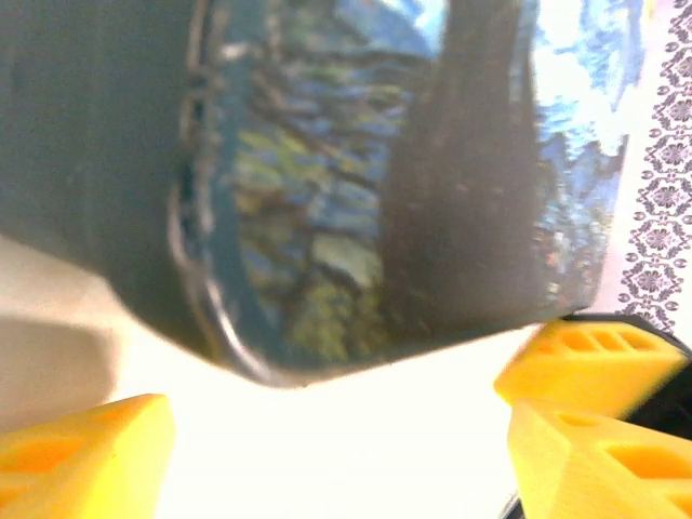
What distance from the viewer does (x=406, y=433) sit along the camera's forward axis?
0.718 ft

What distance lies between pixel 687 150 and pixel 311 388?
0.673 m

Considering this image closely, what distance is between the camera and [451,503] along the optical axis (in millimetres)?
291

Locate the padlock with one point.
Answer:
[411, 163]

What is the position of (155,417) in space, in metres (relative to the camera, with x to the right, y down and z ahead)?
(-0.037, 0.031, 0.086)

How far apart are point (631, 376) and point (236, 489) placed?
0.134 meters

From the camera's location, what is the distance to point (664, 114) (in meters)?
0.592

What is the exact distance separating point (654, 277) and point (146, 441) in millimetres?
700

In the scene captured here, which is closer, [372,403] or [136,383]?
[136,383]

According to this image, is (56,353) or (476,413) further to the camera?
(476,413)

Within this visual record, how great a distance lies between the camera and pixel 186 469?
0.384 ft

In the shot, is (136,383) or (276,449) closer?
(136,383)

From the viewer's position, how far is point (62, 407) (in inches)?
3.54

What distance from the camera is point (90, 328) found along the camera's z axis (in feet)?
0.302

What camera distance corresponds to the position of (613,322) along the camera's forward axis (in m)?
0.154

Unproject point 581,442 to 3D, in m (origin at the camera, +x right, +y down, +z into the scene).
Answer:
(0.041, 0.030, 0.070)

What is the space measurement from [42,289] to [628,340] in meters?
0.175

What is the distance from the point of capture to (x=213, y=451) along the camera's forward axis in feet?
0.406
